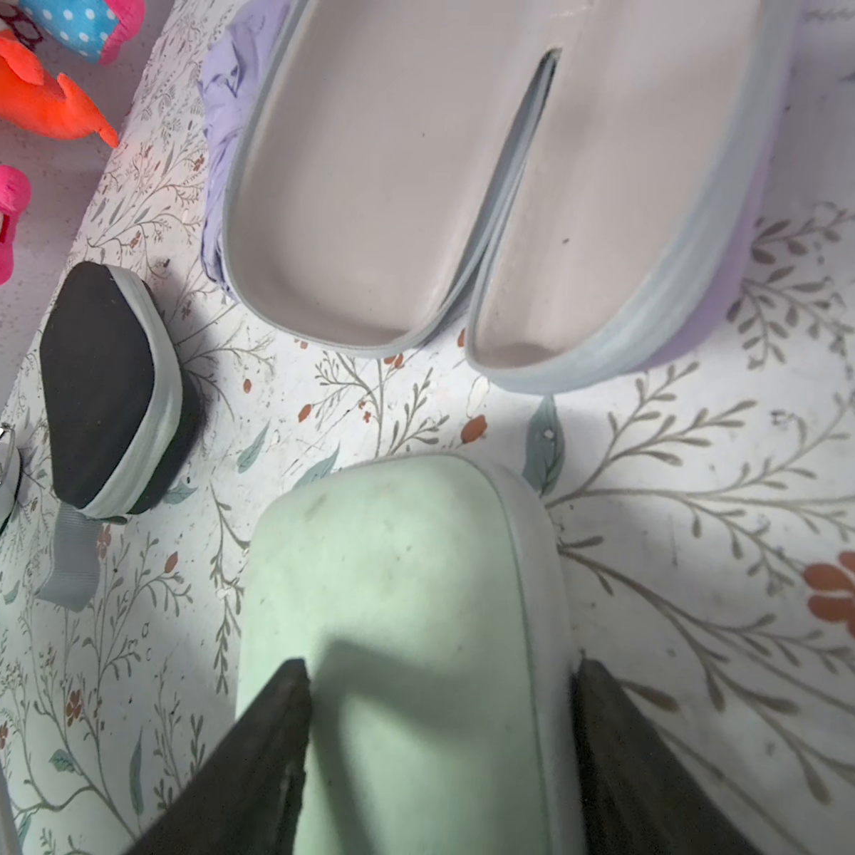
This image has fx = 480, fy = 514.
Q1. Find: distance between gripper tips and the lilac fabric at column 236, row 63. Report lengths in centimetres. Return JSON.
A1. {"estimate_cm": 24.9}

